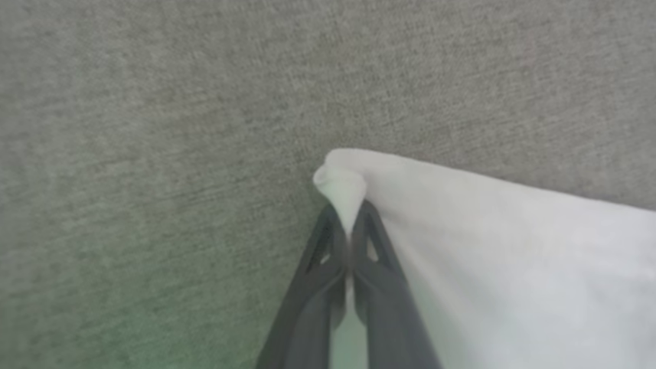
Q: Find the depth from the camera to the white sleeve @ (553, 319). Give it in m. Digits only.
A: 0.095
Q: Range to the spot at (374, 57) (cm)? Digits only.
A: 9.2
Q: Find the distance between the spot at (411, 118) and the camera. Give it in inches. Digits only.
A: 3.7
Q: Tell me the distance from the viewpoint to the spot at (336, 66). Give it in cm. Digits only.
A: 9.2
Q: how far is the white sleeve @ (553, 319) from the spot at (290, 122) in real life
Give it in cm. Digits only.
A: 8.7
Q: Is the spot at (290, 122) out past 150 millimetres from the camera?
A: no
